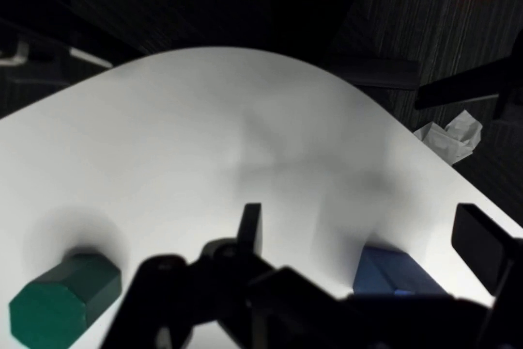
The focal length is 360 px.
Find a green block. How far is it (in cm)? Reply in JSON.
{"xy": [49, 310], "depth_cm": 17.2}
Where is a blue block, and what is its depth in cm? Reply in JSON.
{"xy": [391, 273], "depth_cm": 19.0}
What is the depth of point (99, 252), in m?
0.212
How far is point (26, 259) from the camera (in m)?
0.211
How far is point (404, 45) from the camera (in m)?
0.979
